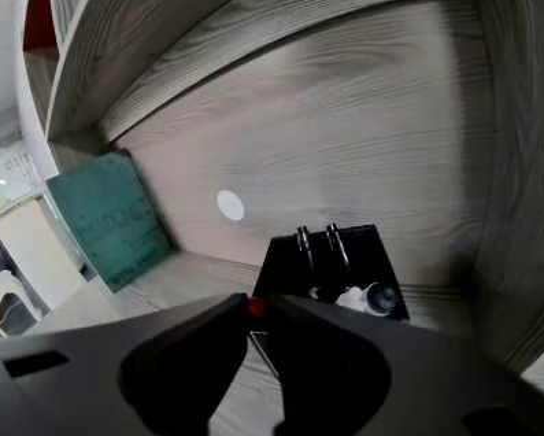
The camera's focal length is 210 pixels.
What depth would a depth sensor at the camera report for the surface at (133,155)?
0.350 metres
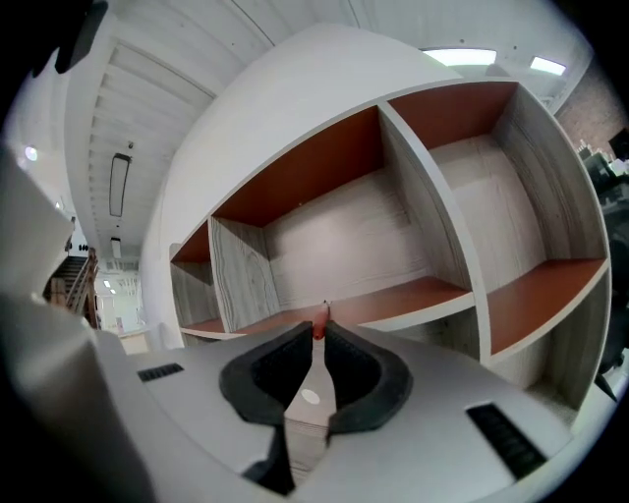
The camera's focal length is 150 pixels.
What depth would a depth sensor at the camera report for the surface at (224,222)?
0.254 metres
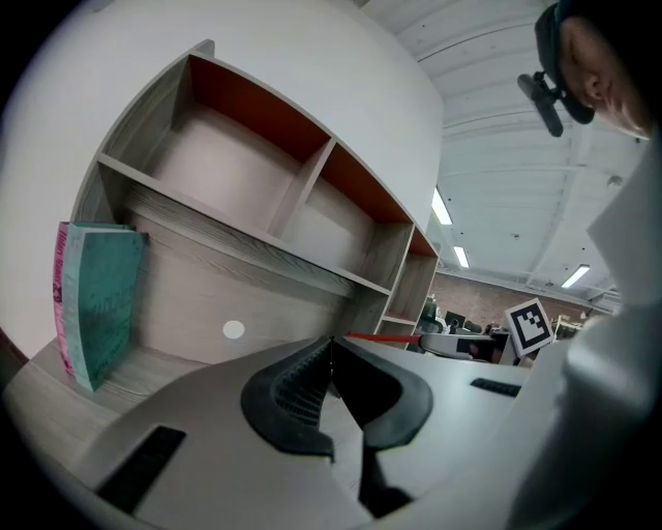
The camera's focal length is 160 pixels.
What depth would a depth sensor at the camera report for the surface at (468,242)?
3.010 metres
